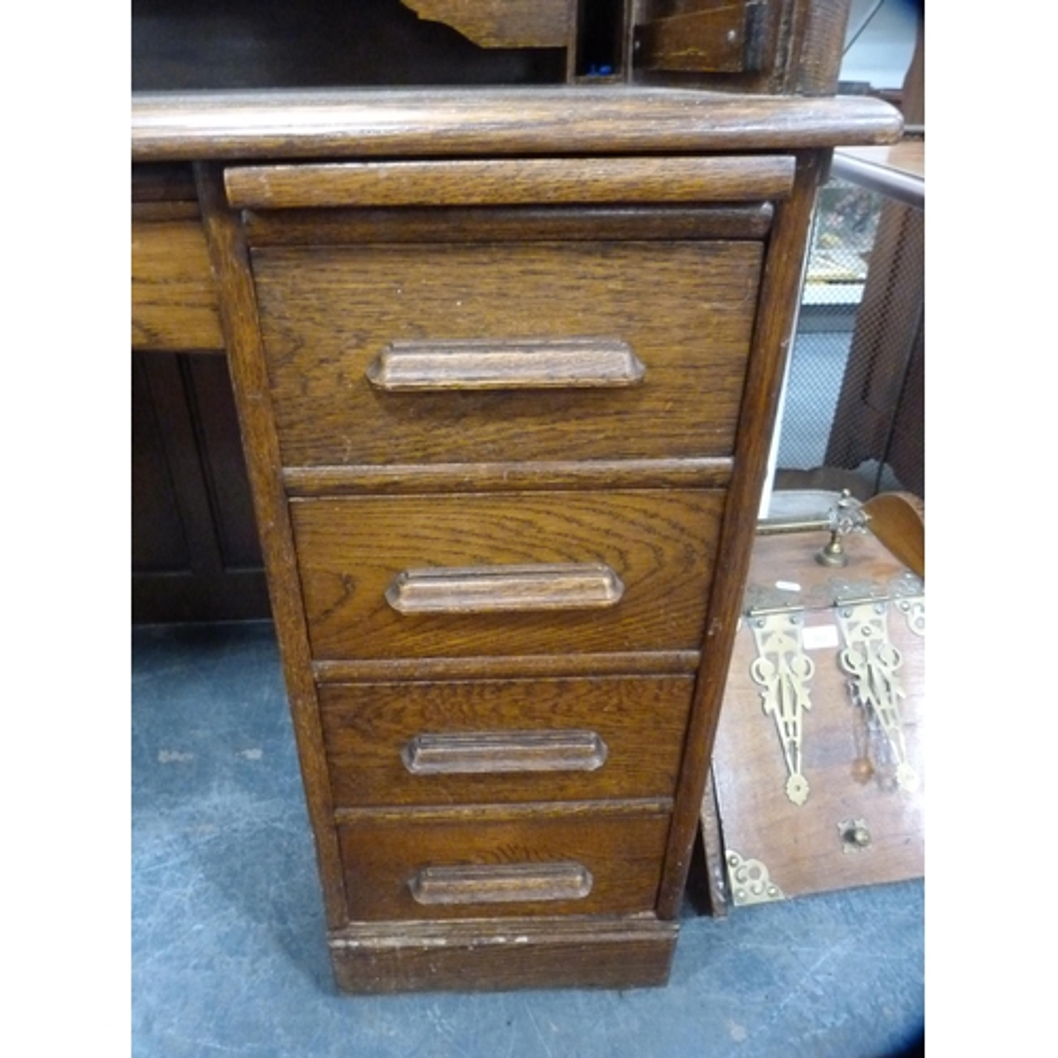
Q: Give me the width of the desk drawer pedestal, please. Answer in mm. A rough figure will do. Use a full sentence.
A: The real width of the desk drawer pedestal is roughly 345 mm.
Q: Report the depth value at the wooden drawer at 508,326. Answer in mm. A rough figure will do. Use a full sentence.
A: The image puts the wooden drawer at 508,326 at a depth of 766 mm.
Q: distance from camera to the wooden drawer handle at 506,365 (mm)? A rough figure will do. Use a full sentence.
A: The image puts the wooden drawer handle at 506,365 at a depth of 768 mm.
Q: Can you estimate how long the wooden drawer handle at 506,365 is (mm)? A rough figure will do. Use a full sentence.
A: Taking its longest dimension, the wooden drawer handle at 506,365 measures about 179 mm.
